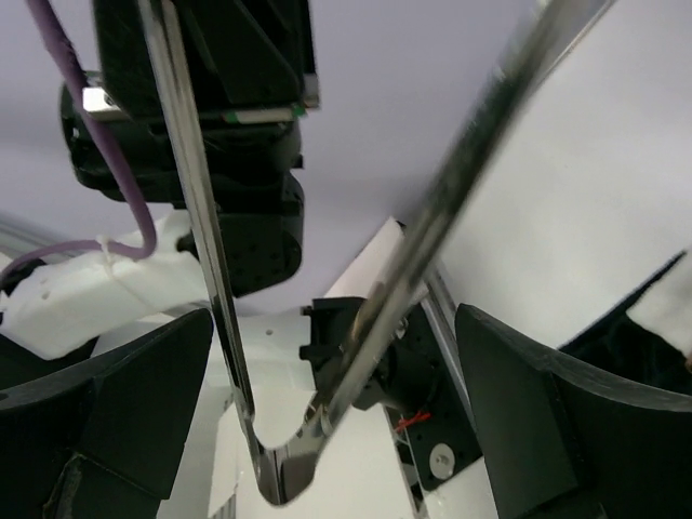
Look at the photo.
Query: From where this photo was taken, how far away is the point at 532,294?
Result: ~0.379 m.
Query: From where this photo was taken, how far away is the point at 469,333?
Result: ~0.135 m.
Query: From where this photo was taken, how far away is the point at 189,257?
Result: ~0.280 m.
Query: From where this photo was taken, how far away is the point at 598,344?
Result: ~0.296 m.
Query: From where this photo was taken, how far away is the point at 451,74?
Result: ~0.541 m.
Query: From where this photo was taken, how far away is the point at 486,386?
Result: ~0.118 m.
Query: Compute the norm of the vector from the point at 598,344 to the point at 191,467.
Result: ~0.767 m.
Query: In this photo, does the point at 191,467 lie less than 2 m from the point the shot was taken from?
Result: Yes.
